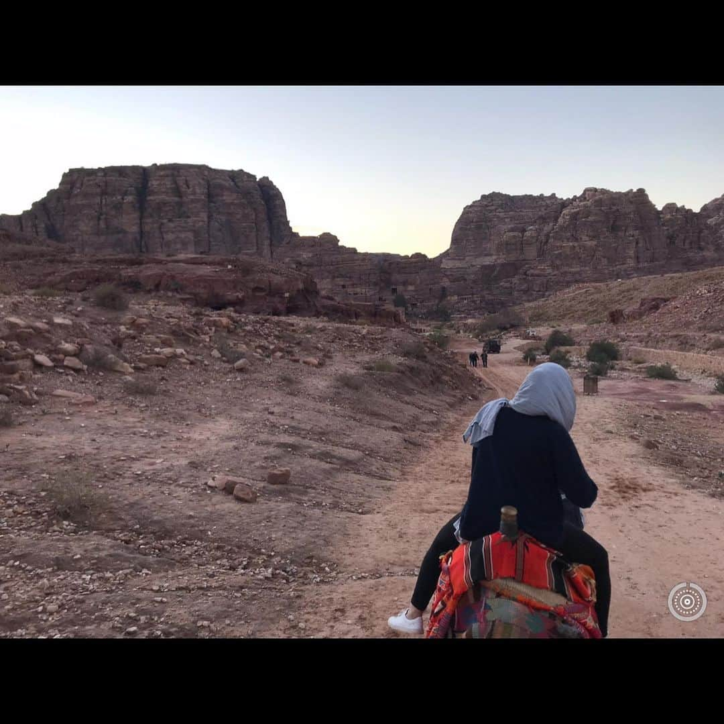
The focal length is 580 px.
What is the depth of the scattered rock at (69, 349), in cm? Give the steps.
Edges: (57, 348), (79, 351)
Physical size ≈ 35.3 cm
Apparent size = √((79 - 57)² + (351 - 348)²) = 22 px
Depth = focal length × physical size / apparent size = 580 × 35.3 / 22 = 930.6 cm
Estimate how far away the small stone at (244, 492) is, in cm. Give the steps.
Edges: (231, 493), (257, 493)
Physical size ≈ 25.2 cm
Apparent size = 257 - 231 = 26 px
Depth = focal length × physical size / apparent size = 580 × 25.2 / 26 = 562.2 cm
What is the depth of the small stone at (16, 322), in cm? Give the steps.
Edges: (4, 318), (27, 326)
Physical size ≈ 38.5 cm
Apparent size = √((27 - 4)² + (326 - 318)²) = 24 px
Depth = focal length × physical size / apparent size = 580 × 38.5 / 24 = 930.4 cm
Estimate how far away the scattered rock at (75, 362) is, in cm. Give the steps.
Edges: (63, 360), (85, 367)
Physical size ≈ 36.2 cm
Apparent size = √((85 - 63)² + (367 - 360)²) = 23 px
Depth = focal length × physical size / apparent size = 580 × 36.2 / 23 = 912.9 cm
